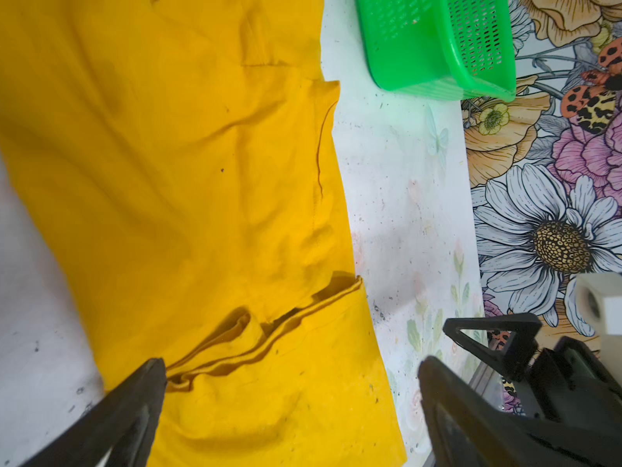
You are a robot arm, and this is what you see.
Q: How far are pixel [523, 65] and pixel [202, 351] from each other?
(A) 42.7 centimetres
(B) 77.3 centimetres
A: B
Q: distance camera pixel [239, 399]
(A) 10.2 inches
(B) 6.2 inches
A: B
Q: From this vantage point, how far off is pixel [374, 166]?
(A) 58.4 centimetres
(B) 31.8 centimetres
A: B
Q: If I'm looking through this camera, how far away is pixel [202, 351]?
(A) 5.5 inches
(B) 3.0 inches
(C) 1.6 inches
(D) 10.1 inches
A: A
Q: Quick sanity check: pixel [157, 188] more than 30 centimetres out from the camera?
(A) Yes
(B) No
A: B
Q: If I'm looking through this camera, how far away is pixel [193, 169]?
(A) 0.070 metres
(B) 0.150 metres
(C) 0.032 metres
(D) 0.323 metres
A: B
